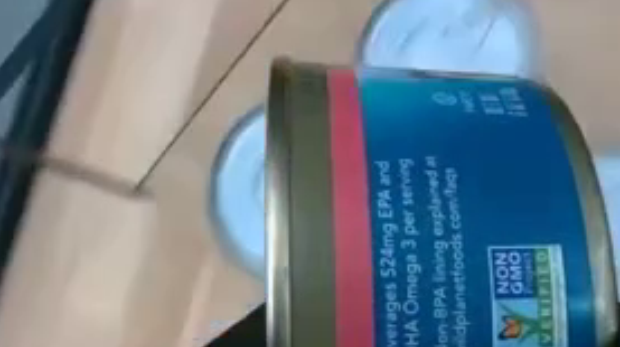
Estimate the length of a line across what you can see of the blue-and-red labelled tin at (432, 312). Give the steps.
Physical size: about 4.3 cm
Opposite edges: (267, 322), (616, 302)
Size in the image = sqrt((616 - 267)^2 + (322 - 302)^2) = 350 px
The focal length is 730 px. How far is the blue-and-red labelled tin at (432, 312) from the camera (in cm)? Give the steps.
Distance from the camera = focal length * physical size / size in the image = 730 * 4.3 / 350 = 9.0 cm
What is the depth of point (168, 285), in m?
0.48
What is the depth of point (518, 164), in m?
0.09
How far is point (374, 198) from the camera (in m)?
0.09
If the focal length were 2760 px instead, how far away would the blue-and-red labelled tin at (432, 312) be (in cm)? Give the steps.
Distance from the camera = focal length * physical size / size in the image = 2760 * 4.3 / 350 = 33.9 cm
